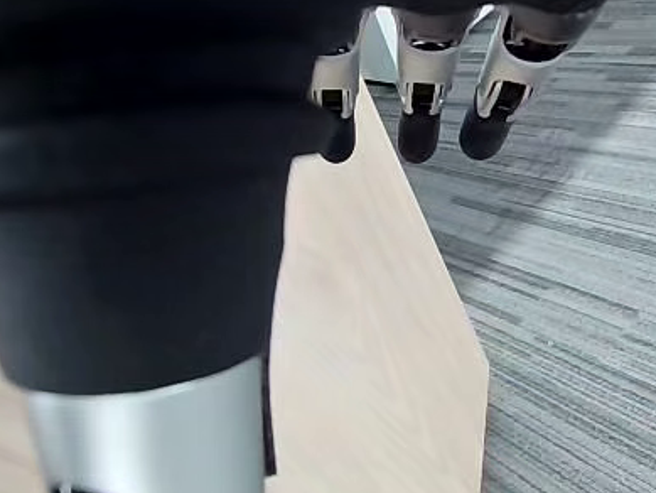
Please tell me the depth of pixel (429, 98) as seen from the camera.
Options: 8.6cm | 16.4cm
16.4cm
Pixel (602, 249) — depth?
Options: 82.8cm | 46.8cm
82.8cm
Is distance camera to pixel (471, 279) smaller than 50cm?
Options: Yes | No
No
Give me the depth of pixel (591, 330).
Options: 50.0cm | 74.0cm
74.0cm
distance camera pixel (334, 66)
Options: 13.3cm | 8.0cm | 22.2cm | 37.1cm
13.3cm
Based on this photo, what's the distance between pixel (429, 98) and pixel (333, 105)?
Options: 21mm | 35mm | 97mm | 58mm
35mm
